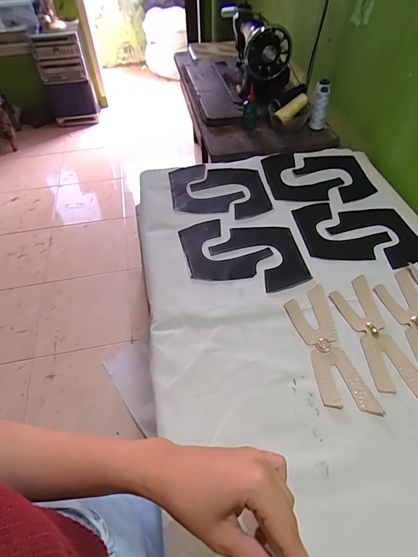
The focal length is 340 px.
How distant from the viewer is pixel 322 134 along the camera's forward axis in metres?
0.998

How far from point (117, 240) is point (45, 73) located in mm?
1349

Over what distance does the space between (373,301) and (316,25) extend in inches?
35.14

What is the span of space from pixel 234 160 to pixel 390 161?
39.6cm

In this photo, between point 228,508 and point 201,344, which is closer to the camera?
point 228,508

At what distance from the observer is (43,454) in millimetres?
278

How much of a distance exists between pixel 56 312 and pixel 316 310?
123.4 cm

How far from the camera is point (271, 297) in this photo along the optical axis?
0.631m

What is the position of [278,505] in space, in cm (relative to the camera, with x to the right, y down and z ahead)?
(4.7, 15.2, 22.7)

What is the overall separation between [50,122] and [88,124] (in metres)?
0.264

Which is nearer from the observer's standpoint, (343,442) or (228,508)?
(228,508)

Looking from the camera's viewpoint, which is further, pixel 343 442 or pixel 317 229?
pixel 317 229

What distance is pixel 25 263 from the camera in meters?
1.669

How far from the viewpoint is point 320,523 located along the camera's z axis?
409mm

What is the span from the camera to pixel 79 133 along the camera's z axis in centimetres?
250.4

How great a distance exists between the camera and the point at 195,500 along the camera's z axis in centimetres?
23.6

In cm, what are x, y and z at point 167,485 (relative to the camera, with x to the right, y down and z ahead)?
(-3.0, 15.1, 24.6)

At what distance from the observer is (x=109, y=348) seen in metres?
1.365

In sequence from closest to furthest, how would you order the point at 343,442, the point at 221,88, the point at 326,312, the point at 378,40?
1. the point at 343,442
2. the point at 326,312
3. the point at 378,40
4. the point at 221,88

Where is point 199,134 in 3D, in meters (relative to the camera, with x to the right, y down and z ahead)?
(-0.030, -0.462, 1.081)

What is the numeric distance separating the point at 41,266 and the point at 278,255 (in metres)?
1.342

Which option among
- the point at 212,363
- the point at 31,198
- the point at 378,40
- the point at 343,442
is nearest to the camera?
the point at 343,442

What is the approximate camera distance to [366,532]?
15.88 inches
